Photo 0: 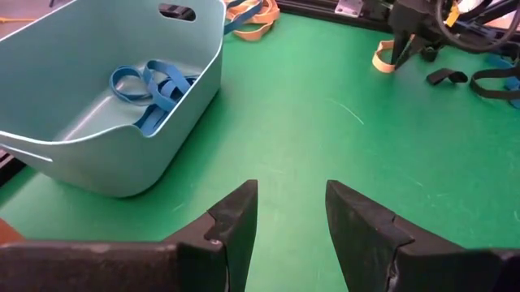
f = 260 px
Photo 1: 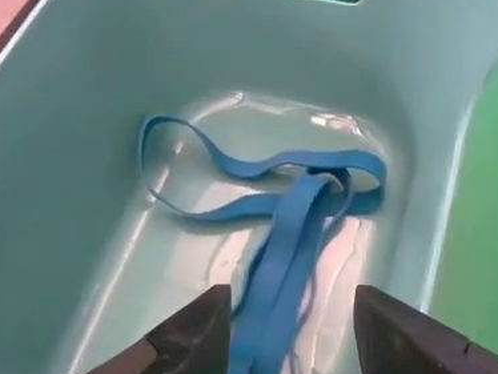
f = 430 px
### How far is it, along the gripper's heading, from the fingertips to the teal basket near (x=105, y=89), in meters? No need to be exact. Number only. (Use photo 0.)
0.29

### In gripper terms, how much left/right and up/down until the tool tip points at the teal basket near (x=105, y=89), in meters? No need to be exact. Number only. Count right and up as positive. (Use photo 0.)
[-0.24, 0.01]

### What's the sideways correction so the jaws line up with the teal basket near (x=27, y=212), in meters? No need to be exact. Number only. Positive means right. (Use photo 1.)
-0.11

